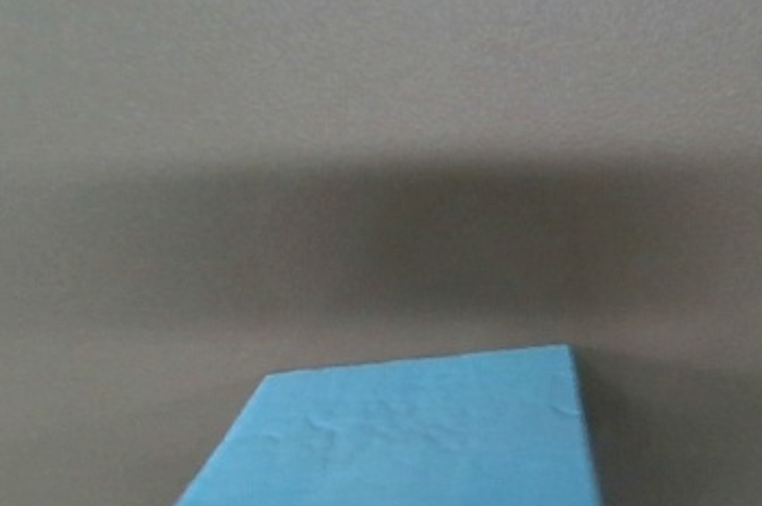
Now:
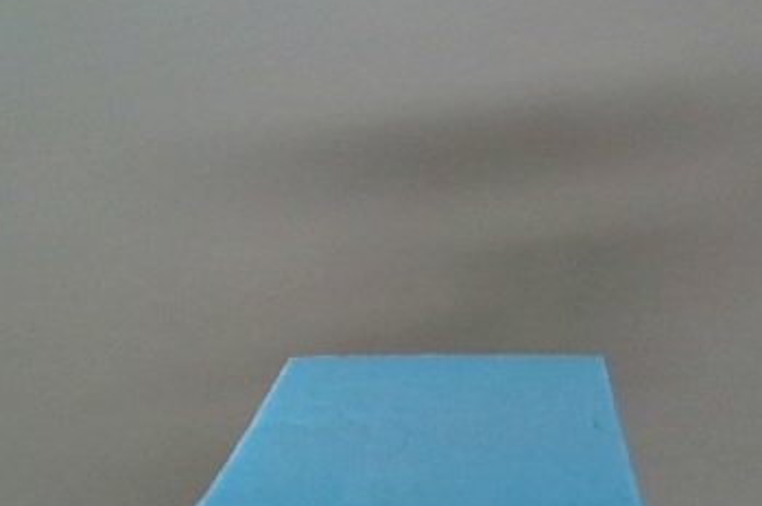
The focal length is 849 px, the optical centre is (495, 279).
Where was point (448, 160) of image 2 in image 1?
out of view
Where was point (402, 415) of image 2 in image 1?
moved
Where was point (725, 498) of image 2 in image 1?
out of view
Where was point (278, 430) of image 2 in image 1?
moved
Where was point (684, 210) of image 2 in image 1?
out of view
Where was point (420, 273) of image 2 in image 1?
out of view
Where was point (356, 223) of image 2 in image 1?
out of view
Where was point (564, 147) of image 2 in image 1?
out of view
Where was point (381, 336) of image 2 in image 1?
out of view
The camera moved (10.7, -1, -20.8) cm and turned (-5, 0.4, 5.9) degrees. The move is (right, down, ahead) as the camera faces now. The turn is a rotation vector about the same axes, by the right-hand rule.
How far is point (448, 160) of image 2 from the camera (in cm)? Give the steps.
Match in image 1: out of view, so can't triangulate
Depth by eye: about 34.4 cm
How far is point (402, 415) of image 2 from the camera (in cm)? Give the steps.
Match in image 1: it moved, so can't triangulate
Depth by eye: about 14.0 cm
